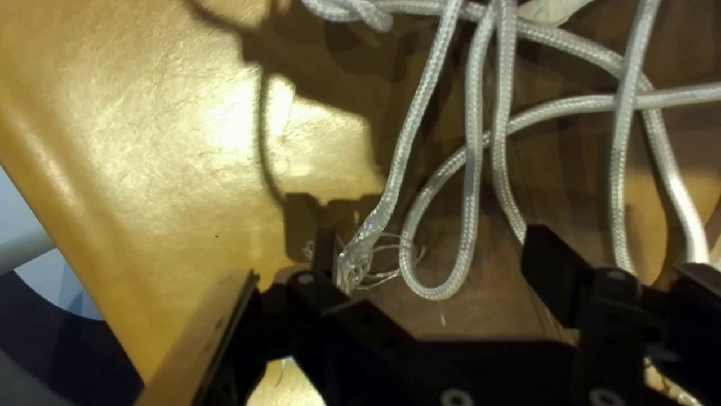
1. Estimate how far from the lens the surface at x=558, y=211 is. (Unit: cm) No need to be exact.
17 cm
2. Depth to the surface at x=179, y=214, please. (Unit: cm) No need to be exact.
20 cm
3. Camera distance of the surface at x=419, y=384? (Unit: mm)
74 mm
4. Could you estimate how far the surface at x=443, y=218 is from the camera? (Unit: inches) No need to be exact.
7 in
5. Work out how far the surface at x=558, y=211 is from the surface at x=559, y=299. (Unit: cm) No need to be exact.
5 cm
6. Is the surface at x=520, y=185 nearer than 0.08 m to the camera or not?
no
